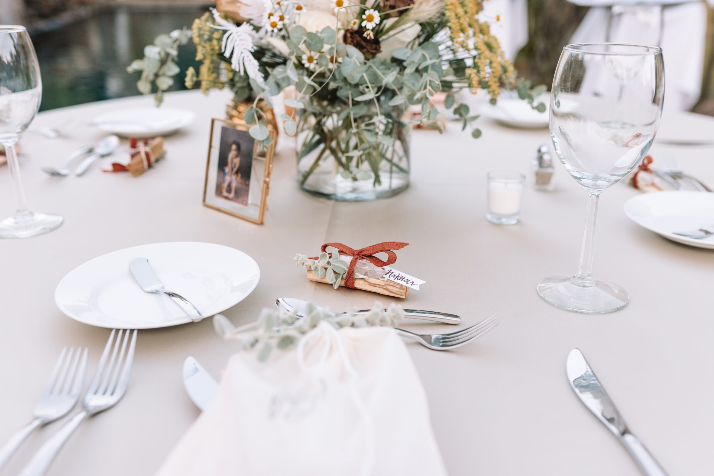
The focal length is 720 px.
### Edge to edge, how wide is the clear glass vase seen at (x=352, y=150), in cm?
approx. 13.2 cm

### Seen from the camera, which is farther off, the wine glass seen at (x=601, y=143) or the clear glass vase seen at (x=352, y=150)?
the clear glass vase

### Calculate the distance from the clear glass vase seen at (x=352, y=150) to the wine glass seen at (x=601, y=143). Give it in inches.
approx. 11.6 in

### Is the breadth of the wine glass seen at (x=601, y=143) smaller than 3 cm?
no

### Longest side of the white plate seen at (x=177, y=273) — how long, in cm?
approx. 16.8 cm

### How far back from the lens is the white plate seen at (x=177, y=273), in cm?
approx. 61.1 cm

